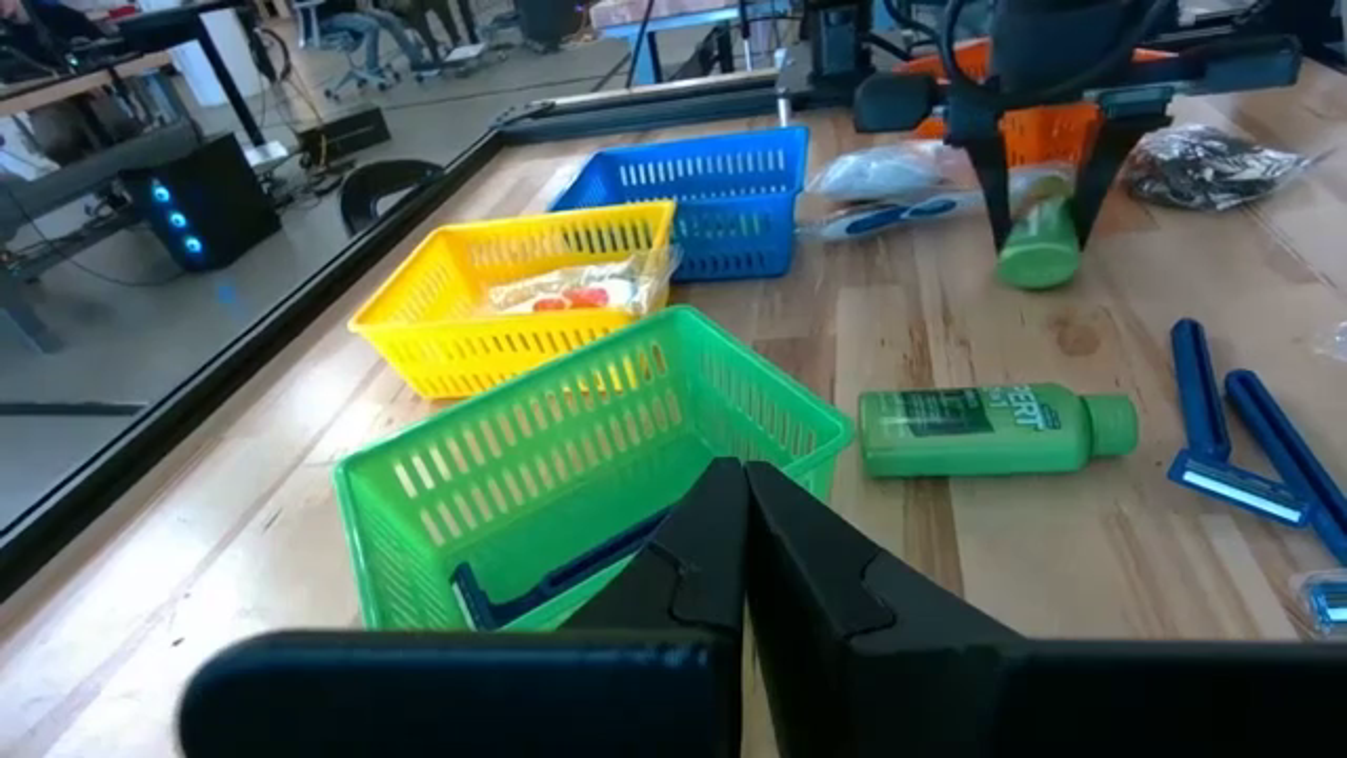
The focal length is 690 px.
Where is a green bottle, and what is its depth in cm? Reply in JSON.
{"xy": [1021, 428], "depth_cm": 25.0}
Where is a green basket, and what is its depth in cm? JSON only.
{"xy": [501, 487], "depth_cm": 28.3}
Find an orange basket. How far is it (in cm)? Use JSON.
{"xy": [1049, 129], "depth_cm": 43.8}
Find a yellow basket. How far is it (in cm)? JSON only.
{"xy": [455, 350], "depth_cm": 34.8}
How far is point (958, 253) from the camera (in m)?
0.403
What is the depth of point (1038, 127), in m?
0.439
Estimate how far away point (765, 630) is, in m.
0.086
